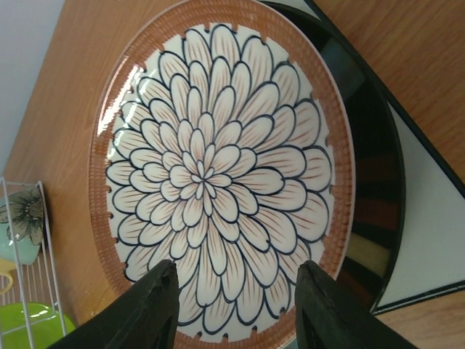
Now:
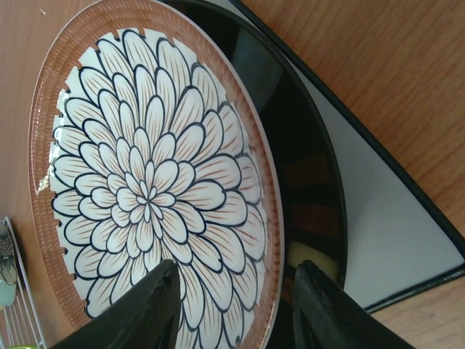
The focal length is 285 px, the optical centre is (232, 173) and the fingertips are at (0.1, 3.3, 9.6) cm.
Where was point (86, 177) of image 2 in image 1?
[142, 151]
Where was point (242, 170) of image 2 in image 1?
[308, 161]
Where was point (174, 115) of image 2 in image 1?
[244, 106]
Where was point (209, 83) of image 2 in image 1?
[293, 80]
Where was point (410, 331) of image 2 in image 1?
[437, 331]
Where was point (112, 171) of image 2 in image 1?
[170, 149]
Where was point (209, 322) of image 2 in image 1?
[249, 295]
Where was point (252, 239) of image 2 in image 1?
[308, 223]
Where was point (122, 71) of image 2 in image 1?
[201, 60]
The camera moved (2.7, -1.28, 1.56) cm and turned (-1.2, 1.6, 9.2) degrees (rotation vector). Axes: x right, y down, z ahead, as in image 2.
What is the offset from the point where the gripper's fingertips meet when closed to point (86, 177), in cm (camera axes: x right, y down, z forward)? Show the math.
In image 1: (142, 151)
Lens distortion: small
Without the rotation = (142, 151) rotated by (1.2, -1.6, -9.2) degrees = (130, 160)
Parallax in x = 130 − 86 = 44 px
Pixels from centre = 130 − 232 = -102 px
Depth = (focal length × move right − pixels from centre × move ahead) / parallax = (285 × 2.7 − (-102) × 1.56) / 44 = (769.5 − (-159.12)) / 44 = 928.62 / 44 = 21.1 cm
Right of the camera = (x − centre x) × depth / focal length = (86 − 232) × 21.1 / 285 = -10.8 cm
Down from the camera = (y − centre y) × depth / focal length = (177 − 173) × 21.1 / 285 = 0.3 cm
From the fingertips = (right, down, depth) − fingertips = (-10.8, 0.3, 21.1) − (0.1, 3.3, 9.6) = (-10.9, -3.0, 11.5) cm
If I closed now, would that point be between the fingertips? no
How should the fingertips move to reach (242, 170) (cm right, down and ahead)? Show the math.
In image 1: (308, 161)
Lens distortion: small
Without the rotation = (308, 161) rotated by (1.2, -1.6, -9.2) degrees = (296, 144)
Parallax in x = 296 − 242 = 54 px
Pixels from centre = 296 − 232 = 64 px
Depth = (focal length × move right − pixels from centre × move ahead) / parallax = (285 × 2.7 − 64 × 1.56) / 54 = (769.5 − 99.84) / 54 = 669.66 / 54 = 12.4 cm
Right of the camera = (x − centre x) × depth / focal length = (242 − 232) × 12.4 / 285 = 0.4 cm
Down from the camera = (y − centre y) × depth / focal length = (170 − 173) × 12.4 / 285 = -0.1 cm
From the fingertips = (right, down, depth) − fingertips = (0.4, -0.1, 12.4) − (0.1, 3.3, 9.6) = (0.3, -3.4, 2.8) cm
If I closed now, would that point be between the fingertips? no
